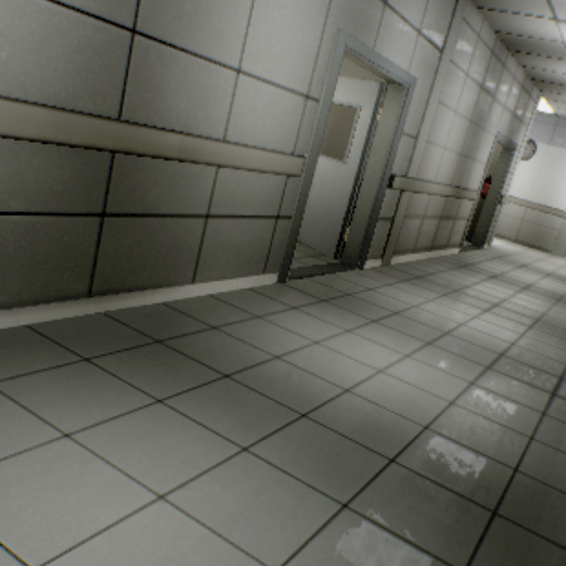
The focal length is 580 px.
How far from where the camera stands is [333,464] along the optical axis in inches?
101

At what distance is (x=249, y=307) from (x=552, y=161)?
12709 mm

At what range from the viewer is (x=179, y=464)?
7.59 feet

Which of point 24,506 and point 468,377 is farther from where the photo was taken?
point 468,377

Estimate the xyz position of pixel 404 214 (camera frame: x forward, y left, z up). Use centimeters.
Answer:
(737, -158, 87)

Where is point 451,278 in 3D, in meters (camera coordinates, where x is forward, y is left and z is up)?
(7.70, -2.30, 0.06)

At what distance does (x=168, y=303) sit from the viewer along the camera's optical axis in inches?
161

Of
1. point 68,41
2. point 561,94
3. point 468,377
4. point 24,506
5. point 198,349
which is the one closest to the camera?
point 24,506

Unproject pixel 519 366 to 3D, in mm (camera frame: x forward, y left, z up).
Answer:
(4608, -1943, -680)

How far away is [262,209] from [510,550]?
10.5 ft

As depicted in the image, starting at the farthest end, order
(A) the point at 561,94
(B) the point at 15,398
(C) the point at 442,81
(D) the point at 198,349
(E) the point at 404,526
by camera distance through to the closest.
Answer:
(A) the point at 561,94 → (C) the point at 442,81 → (D) the point at 198,349 → (B) the point at 15,398 → (E) the point at 404,526

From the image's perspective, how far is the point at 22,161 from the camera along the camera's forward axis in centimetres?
293

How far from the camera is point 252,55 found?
4.03 metres

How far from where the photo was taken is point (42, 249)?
319cm

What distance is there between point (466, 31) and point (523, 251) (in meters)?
7.76

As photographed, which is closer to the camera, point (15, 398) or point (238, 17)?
point (15, 398)

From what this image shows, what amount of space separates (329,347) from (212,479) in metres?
1.84

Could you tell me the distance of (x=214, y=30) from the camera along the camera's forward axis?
12.0ft

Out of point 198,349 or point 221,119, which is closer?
point 198,349

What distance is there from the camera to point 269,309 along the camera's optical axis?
4491 millimetres

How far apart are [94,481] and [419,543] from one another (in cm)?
121

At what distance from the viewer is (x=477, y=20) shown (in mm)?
7273

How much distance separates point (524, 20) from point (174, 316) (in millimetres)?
5887
